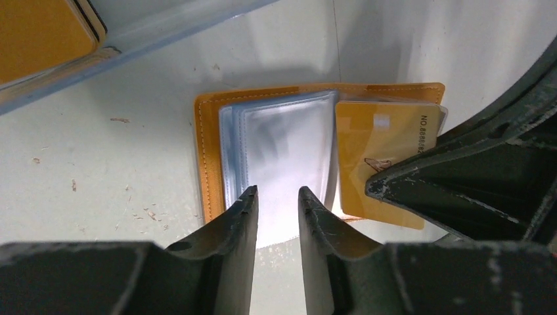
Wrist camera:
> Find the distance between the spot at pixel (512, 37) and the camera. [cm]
The distance from the camera to the spot at pixel (512, 37) is 23.1 cm.
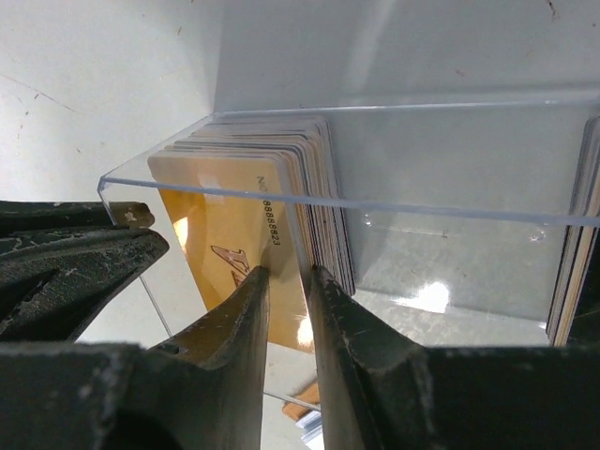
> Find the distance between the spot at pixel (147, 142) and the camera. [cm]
The distance from the camera to the spot at pixel (147, 142) is 19.8 cm.
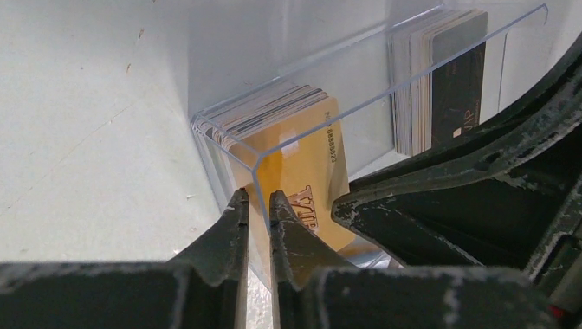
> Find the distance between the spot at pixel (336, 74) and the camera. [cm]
The distance from the camera to the spot at pixel (336, 74) is 21.8 cm.
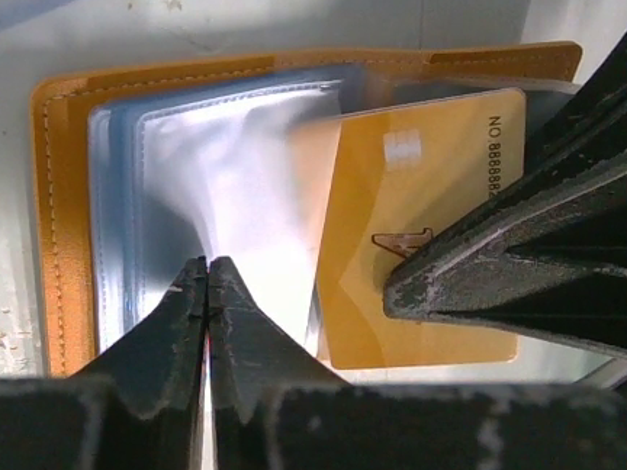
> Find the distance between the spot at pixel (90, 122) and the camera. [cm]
The distance from the camera to the spot at pixel (90, 122) is 12.2 cm.
